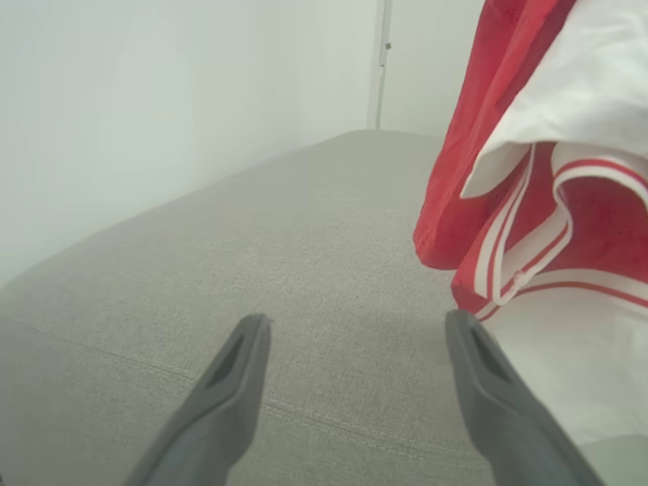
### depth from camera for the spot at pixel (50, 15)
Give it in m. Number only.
0.578

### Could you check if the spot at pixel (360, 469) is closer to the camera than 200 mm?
No.

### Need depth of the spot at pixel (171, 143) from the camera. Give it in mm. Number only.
823

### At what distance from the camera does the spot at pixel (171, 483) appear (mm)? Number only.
63

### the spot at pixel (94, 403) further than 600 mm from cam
No.

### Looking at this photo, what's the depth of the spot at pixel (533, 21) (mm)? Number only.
206

